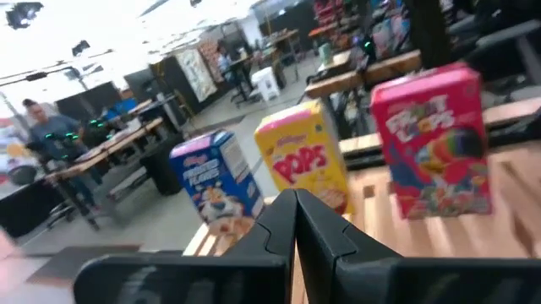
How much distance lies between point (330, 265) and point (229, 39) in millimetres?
5723

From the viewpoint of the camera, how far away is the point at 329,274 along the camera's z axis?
6.3 centimetres

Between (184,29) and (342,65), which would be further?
(184,29)

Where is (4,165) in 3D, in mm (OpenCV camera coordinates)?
(-3125, 137, 3162)

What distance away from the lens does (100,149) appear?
3.009 metres

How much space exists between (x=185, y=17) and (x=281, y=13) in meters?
1.771

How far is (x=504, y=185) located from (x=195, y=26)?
5579mm

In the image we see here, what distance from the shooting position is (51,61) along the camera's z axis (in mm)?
3803

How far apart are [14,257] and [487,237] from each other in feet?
15.785

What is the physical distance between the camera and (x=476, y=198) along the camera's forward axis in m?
0.226

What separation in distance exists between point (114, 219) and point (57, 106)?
1.600 m

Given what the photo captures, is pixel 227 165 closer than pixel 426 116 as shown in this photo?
No

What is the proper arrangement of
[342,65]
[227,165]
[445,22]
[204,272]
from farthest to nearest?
[342,65]
[445,22]
[227,165]
[204,272]

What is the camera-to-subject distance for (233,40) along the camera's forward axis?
5273mm

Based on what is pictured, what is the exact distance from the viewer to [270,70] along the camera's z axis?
5.342 m

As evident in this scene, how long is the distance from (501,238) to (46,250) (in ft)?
14.056

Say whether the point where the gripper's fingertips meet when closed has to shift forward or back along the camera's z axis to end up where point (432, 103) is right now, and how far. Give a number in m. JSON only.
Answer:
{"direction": "forward", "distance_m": 0.091}

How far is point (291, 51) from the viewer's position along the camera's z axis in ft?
17.670

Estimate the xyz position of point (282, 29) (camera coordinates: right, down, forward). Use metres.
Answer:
(0.200, -2.378, 5.215)

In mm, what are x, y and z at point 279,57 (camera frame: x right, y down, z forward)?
(140, -1937, 5441)

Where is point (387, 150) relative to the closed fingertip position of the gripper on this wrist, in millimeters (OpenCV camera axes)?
(88, -22, 122)

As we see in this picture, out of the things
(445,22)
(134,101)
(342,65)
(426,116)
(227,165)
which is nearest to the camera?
(426,116)

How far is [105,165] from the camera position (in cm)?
327.4

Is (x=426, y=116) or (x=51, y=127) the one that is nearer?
(x=426, y=116)

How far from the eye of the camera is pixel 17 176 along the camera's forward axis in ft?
10.550

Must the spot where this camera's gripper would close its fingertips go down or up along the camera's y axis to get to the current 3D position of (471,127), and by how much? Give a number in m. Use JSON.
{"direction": "up", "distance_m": 0.039}

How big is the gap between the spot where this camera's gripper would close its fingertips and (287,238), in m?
0.045
